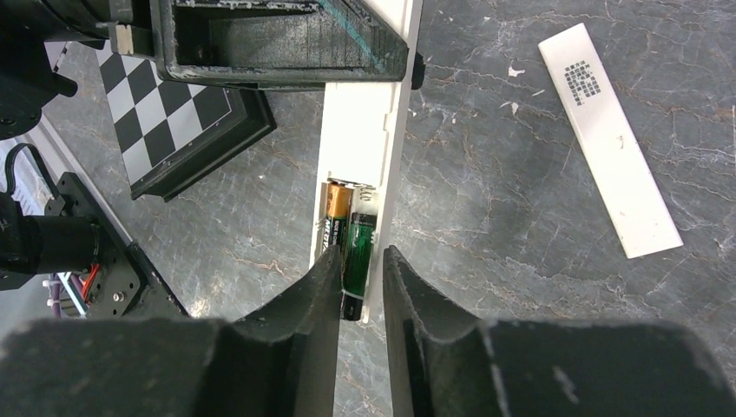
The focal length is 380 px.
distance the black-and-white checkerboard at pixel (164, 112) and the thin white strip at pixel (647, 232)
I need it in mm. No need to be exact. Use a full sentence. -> The straight-line distance between the black-and-white checkerboard at pixel (164, 112) and the thin white strip at pixel (647, 232) is 394 mm.
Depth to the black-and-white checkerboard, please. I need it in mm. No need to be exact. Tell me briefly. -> The camera depth at the black-and-white checkerboard is 350 mm.
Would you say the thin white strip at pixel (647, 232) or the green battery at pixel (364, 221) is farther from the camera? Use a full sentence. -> Of the thin white strip at pixel (647, 232) and the green battery at pixel (364, 221), the more remote from the camera is the thin white strip.
